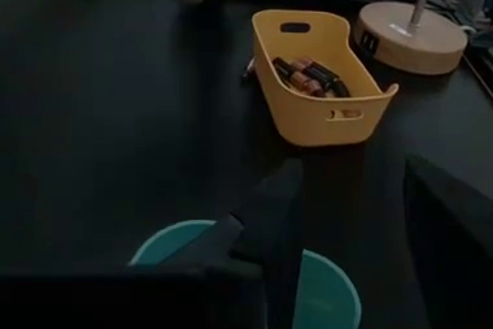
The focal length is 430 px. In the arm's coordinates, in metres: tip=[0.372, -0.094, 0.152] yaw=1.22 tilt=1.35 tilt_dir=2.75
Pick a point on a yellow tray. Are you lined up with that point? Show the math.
Yellow tray: pixel (321, 79)
Where the gripper would land if lowered straight down: below the picture
Gap right in the picture ≈ 0.029 m
Gap up in the picture ≈ 0.276 m
Picture right, in the arm's axes = (cos(yaw), sin(yaw)) = (cos(1.22), sin(1.22)) = (0.344, 0.939)
Picture up, in the arm's axes = (-sin(yaw), cos(yaw)) = (-0.939, 0.344)
Move = gap right × picture right + gap up × picture up = 0.029 × (0.344, 0.939) + 0.276 × (-0.939, 0.344) = (-0.249, 0.122) m
New position = tip + move = (0.372, -0.094) + (-0.249, 0.122) = (0.123, 0.028) m
Distance to move = √((-0.249)² + 0.122²) = 0.277 m
Lined up (within 0.02 m)? 0.277 ≥ 0.02, so no
